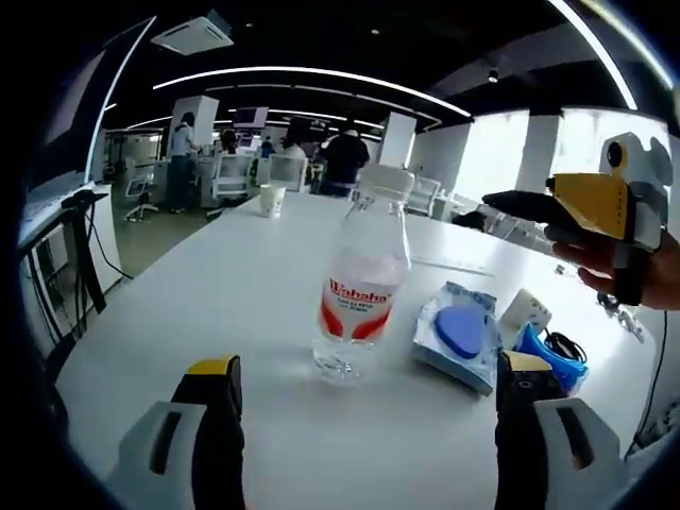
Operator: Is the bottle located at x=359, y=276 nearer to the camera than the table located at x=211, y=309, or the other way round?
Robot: bottle
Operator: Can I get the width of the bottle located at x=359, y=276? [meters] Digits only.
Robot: 0.045
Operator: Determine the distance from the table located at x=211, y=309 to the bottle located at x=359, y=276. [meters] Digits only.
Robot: 0.199
